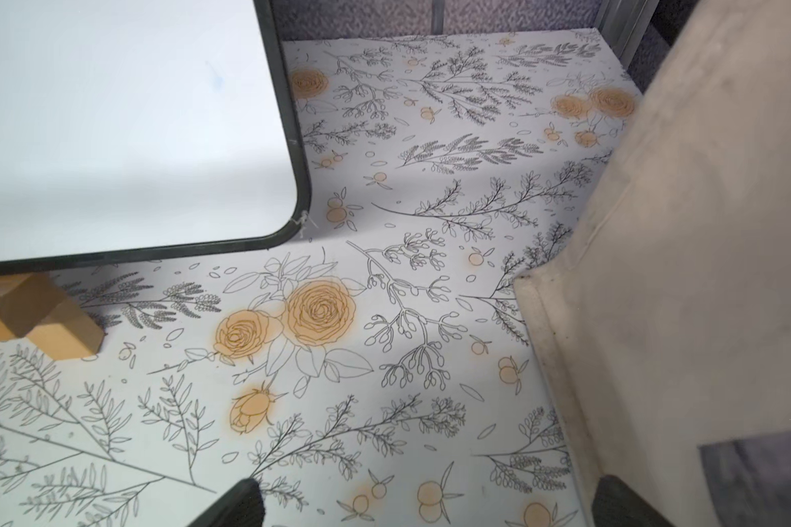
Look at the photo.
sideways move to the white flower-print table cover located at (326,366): left by 5.2 cm
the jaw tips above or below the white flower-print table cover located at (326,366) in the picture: below
